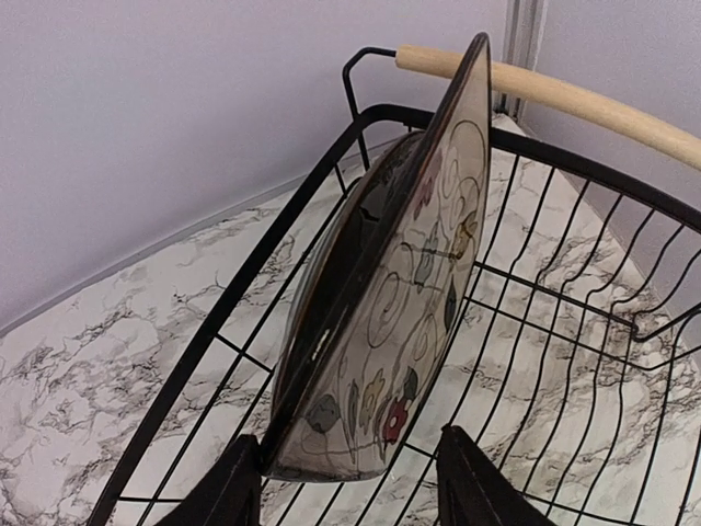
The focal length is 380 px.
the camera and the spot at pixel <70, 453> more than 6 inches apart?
yes
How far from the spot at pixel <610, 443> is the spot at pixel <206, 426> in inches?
about 14.4 inches
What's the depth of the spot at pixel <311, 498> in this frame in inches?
about 10.6 inches
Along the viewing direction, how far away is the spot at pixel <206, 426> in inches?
about 12.3 inches
